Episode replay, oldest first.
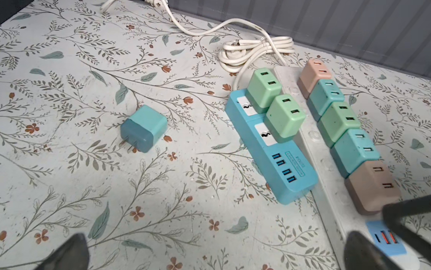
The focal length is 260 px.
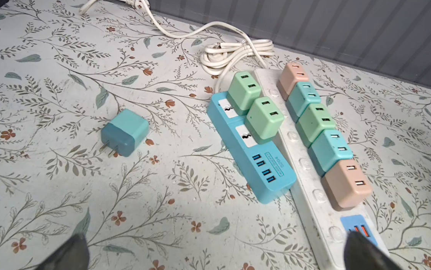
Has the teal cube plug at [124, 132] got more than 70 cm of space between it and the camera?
Nope
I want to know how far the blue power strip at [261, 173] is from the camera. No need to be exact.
33 cm
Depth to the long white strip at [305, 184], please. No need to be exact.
33 cm
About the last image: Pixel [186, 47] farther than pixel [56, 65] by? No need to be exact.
10 cm
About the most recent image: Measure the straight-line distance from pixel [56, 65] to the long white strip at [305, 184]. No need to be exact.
39 cm
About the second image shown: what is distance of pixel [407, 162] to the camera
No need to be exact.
45 cm
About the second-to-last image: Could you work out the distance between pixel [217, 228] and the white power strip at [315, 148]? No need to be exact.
16 cm
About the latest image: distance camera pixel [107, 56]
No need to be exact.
42 cm
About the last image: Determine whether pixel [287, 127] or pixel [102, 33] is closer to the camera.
Pixel [287, 127]
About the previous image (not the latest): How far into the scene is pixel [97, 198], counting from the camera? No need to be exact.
29 cm
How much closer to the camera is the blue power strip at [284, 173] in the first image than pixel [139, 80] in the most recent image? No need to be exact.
9 cm
